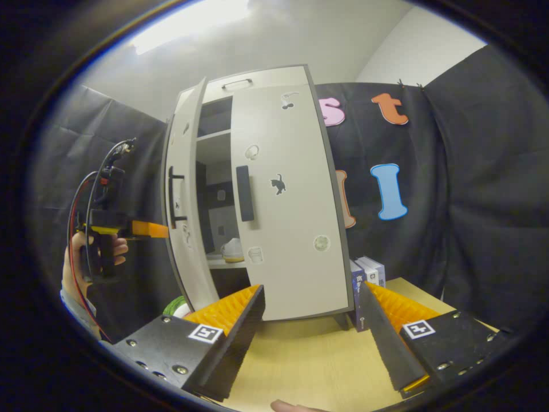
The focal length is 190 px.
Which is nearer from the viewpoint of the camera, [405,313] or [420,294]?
[405,313]

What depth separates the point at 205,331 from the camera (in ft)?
0.222

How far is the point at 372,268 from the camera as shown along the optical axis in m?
0.450

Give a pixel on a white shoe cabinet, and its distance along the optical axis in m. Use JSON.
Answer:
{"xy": [254, 83], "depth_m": 0.545}

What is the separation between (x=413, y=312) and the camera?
0.225 ft

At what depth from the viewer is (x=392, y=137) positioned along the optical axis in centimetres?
75.8

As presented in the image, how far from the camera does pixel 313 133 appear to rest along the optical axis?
1.458 feet

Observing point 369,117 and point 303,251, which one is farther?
point 369,117

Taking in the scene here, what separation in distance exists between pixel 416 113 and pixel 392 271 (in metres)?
1.060

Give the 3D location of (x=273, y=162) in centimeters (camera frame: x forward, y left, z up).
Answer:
(45.5, 0.5, 12.4)

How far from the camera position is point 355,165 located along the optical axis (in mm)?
804

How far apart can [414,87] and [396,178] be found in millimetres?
822

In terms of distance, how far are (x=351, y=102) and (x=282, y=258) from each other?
983mm

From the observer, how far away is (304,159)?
17.38 inches

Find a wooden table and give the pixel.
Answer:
(308, 354)

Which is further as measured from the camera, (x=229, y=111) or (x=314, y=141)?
(x=229, y=111)

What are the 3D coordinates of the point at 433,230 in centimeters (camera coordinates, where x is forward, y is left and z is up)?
(70.6, -85.3, -15.0)

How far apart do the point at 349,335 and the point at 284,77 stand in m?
1.038

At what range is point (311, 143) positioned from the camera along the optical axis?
44.1 cm
